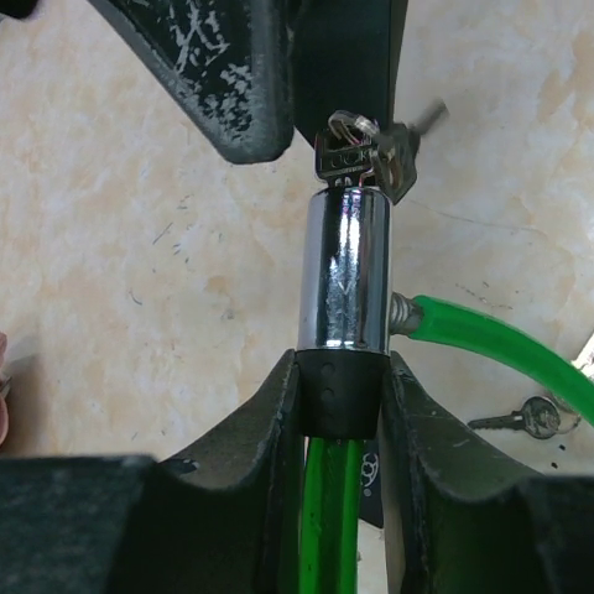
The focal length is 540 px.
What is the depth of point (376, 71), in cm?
14.0
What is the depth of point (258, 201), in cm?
36.5
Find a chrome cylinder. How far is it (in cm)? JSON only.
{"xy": [345, 290], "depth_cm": 12.0}
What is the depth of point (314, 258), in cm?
12.5
